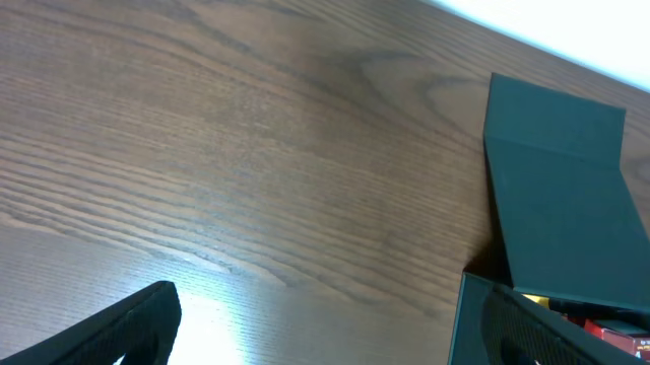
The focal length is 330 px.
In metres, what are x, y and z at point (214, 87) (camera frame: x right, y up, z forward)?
(-0.117, 0.099, 0.340)

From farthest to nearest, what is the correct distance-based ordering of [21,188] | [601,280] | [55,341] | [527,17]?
[527,17] → [601,280] → [21,188] → [55,341]

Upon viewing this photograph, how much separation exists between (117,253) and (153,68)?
0.614 feet

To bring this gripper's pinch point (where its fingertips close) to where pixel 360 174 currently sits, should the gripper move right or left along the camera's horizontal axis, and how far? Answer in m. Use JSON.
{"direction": "right", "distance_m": 0.036}

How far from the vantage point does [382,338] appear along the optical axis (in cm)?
36.2

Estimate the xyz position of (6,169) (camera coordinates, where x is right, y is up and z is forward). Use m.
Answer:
(-0.298, 0.012, 0.303)

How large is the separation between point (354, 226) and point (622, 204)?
12.97 inches

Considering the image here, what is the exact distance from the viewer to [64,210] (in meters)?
0.311

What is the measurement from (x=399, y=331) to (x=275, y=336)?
0.136 m

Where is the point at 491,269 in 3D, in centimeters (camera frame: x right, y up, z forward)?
(19.4, -10.2, 38.9)

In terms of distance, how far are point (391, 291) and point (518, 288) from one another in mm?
127

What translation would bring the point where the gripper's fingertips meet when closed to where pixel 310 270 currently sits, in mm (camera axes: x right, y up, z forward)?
(-18, -59, 255)

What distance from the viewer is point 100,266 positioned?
1.030 ft

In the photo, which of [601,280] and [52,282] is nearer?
[52,282]

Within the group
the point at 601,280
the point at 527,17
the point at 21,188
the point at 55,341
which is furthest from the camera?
the point at 527,17

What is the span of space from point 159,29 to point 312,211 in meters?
0.242

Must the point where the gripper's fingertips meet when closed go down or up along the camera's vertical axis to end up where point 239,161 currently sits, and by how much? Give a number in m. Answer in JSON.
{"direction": "up", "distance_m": 0.056}

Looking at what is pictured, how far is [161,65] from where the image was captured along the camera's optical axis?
0.331m

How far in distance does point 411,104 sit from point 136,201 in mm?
309

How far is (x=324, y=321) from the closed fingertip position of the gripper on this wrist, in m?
0.280

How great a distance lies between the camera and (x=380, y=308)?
14.27 inches

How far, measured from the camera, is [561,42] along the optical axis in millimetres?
411

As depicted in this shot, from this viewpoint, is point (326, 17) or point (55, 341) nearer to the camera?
point (55, 341)

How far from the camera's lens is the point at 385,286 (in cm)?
36.5

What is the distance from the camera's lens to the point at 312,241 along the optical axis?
1.154 ft

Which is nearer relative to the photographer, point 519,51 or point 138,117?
point 138,117

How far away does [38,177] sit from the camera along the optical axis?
308 mm
